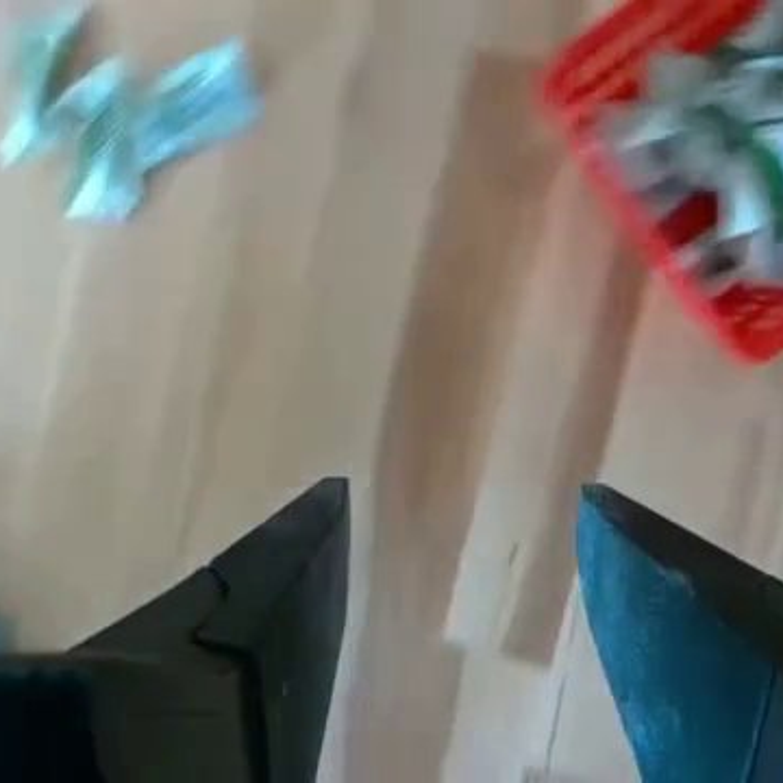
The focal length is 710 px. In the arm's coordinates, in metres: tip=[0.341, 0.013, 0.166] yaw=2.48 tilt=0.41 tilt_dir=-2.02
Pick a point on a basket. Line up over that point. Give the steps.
Basket: pixel (760, 318)
Spot straight below the gripper: (477, 466)
Error right in the image ≈ 0.090 m
Error up in the image ≈ 0.049 m
Image right, in the arm's axes = (cos(yaw), sin(yaw)) = (cos(2.48), sin(2.48)) = (-0.789, 0.614)
Image up, in the arm's axes = (-sin(yaw), cos(yaw)) = (-0.614, -0.789)
Move = error right · image right + error up · image up = 0.090 · (-0.789, 0.614) + 0.049 · (-0.614, -0.789) = (-0.101, 0.017) m
Target = tip + move = (0.341, 0.013) + (-0.101, 0.017) = (0.240, 0.030) m
Length of the move = √((-0.101)² + 0.017²) = 0.102 m
Lined up before the move (within 0.02 m)? 0.102 ≥ 0.02, so no
